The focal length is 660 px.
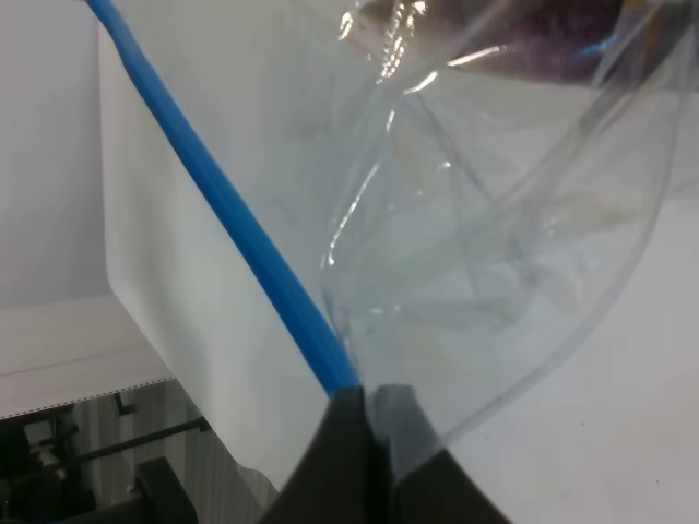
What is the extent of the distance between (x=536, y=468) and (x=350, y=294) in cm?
14.7

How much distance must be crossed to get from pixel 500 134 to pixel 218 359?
342 mm

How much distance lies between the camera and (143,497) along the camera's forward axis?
1.982ft

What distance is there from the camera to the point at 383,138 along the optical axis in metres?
0.36

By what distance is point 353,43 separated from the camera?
1.252 feet

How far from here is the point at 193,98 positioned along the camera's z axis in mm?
543

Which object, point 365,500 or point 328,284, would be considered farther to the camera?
point 328,284

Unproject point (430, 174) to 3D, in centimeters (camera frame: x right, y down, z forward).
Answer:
(4.3, -4.7, 33.9)

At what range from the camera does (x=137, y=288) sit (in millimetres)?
697

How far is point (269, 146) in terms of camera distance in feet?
1.52

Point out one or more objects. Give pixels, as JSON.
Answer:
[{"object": "blue strip", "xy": [223, 195]}]

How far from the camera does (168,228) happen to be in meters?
0.61

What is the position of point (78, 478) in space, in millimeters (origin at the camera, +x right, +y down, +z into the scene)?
(-1537, 1215, 3799)

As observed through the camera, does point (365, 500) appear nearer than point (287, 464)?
Yes

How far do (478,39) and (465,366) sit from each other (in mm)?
157

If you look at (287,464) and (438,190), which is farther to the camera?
(287,464)

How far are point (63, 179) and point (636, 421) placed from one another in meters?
0.67

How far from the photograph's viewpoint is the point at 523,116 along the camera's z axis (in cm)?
29.1
